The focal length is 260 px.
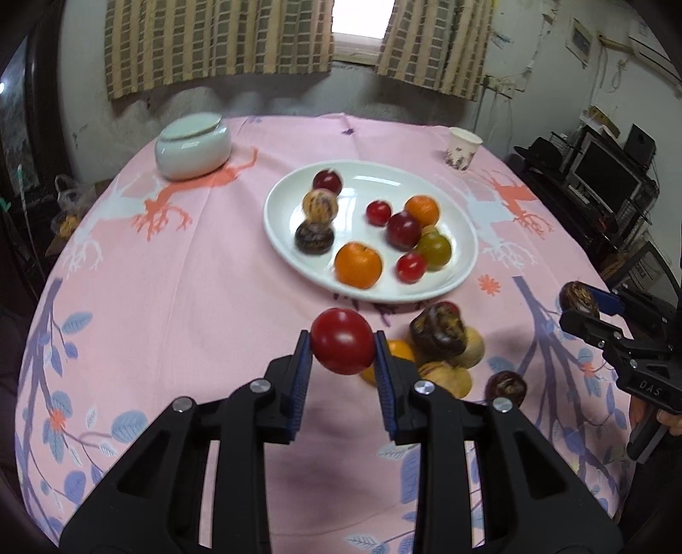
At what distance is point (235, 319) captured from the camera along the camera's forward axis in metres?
0.218

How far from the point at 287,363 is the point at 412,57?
3.498 ft

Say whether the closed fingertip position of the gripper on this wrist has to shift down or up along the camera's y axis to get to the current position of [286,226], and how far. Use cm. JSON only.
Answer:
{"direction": "up", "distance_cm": 8.5}

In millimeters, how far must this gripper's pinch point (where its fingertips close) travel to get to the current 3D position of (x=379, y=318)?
113

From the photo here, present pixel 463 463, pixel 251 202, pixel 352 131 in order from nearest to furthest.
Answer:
pixel 463 463
pixel 251 202
pixel 352 131

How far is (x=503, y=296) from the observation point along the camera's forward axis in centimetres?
28.0

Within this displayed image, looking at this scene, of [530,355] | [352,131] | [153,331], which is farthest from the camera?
[352,131]

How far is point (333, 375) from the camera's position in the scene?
7.88 inches

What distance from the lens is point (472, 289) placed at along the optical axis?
28.0cm

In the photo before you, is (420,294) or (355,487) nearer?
(355,487)

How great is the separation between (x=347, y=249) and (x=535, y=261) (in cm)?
31.3

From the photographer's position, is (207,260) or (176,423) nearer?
(176,423)

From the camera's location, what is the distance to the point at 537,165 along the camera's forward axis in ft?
3.152

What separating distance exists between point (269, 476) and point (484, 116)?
1459 millimetres

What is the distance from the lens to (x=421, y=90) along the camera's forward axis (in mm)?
905

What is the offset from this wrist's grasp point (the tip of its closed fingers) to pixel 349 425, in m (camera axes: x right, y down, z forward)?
(0.007, 0.083, 0.044)

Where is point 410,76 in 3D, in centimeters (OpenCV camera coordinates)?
(26.3, -73.4, 76.3)

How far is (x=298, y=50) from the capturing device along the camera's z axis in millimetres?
647

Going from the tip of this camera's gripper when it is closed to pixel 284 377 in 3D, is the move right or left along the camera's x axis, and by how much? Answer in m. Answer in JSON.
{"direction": "left", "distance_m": 0.020}

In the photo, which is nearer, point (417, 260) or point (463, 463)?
point (463, 463)

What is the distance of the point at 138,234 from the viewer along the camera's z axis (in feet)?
0.848

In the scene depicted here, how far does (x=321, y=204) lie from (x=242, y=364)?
0.600 feet

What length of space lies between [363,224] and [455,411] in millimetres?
273

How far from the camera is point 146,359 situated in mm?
173

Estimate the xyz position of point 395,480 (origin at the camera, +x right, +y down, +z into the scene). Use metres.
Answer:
(0.040, 0.157, 0.145)

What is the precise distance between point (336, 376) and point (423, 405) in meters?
0.138

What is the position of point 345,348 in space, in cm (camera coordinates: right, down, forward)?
(0.2, 3.2, 10.5)
